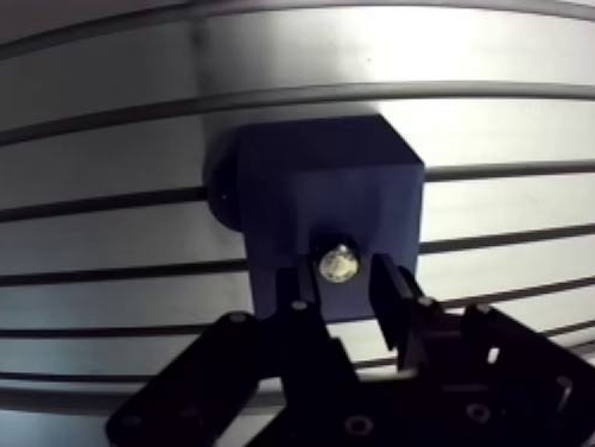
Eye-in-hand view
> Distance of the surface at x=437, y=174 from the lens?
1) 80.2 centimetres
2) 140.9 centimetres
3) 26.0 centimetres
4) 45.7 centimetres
3
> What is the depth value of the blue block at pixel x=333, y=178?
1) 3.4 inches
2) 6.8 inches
2
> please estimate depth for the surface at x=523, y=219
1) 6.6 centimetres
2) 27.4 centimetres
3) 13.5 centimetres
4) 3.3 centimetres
2
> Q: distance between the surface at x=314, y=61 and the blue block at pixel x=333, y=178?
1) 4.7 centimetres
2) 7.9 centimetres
2
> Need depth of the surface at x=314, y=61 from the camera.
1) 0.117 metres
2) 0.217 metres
2
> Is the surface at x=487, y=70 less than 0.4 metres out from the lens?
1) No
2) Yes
2
